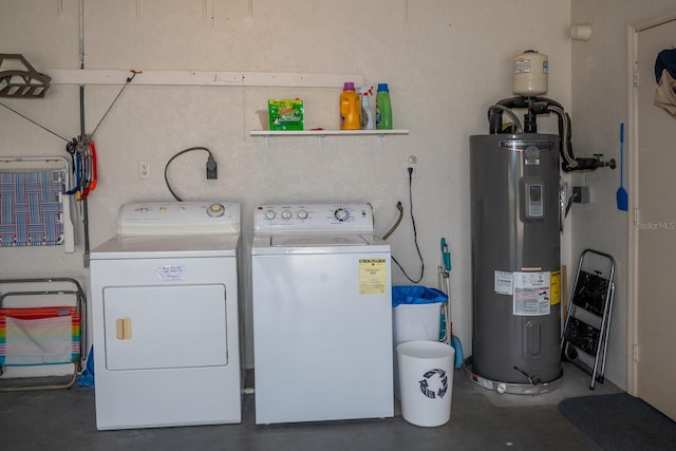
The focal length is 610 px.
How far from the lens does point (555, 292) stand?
138 inches

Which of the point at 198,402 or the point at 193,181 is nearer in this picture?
the point at 198,402

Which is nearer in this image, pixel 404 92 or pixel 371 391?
pixel 371 391

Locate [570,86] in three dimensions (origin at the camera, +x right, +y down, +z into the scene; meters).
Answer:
(1.54, -0.92, 4.04)

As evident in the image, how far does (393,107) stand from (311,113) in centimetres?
53

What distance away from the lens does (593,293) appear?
3.71 m

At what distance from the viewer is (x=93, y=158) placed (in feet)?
12.1

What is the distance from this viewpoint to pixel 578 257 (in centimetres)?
402

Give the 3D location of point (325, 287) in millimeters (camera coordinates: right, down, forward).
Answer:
(-61, 312, 3068)

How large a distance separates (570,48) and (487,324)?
1.92 m

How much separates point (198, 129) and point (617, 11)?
2.56 meters

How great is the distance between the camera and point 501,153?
343 cm

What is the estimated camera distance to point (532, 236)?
11.3 ft

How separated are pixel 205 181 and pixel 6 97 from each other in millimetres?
1236

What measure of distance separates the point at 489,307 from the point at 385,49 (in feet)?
5.71

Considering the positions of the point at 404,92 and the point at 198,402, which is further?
the point at 404,92

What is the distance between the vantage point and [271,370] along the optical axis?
3074 millimetres

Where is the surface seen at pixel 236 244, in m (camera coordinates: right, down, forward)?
(-0.53, 0.10, 3.21)

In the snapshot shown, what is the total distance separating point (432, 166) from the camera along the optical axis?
3988mm

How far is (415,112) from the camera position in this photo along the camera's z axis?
13.0 ft

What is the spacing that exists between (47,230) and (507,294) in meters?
2.76
